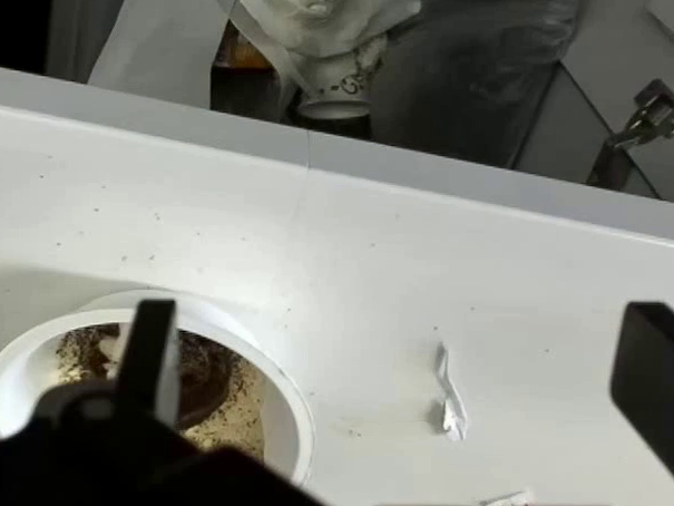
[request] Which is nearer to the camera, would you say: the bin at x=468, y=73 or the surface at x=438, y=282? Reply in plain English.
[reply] That would be the surface at x=438, y=282.
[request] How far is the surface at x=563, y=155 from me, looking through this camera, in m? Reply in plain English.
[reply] That's 0.633 meters.
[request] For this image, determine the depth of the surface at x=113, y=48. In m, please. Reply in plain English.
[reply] I'd estimate 0.697 meters.
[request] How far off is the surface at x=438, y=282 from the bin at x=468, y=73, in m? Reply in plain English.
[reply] My estimate is 0.350 meters.
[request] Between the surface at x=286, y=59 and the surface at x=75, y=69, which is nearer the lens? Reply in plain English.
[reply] The surface at x=75, y=69, by the look of it.
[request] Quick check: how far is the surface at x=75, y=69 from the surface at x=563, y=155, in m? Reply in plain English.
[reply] It comes to 0.391 meters.
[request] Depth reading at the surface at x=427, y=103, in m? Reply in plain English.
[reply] Close to 0.723 meters.
